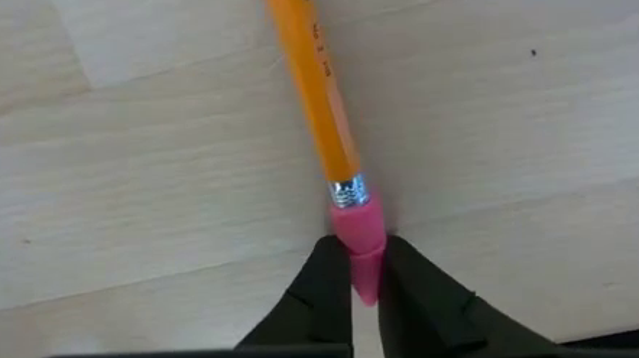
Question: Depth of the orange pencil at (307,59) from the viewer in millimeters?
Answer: 84 millimeters.

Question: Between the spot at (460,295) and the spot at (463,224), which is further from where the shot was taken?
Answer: The spot at (463,224).

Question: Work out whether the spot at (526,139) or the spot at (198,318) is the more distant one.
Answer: The spot at (198,318).

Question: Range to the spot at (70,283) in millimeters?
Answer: 112 millimeters.

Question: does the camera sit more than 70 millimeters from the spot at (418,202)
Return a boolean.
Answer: True

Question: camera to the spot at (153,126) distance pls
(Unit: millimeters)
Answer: 96 millimeters.

